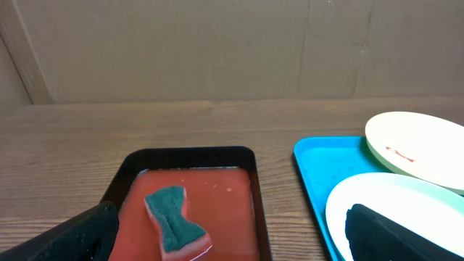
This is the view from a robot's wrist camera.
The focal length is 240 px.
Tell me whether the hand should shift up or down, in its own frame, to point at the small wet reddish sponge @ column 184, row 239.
Down.
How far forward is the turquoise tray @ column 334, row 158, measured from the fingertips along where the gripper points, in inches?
10.2 in.
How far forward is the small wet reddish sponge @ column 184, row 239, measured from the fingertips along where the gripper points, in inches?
3.6 in.
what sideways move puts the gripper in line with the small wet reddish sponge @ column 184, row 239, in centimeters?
4.8 cm to the left.
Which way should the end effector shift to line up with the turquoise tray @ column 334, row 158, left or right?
Right.
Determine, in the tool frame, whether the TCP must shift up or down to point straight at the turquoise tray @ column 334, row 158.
Down.
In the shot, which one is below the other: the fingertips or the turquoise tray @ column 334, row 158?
The fingertips.
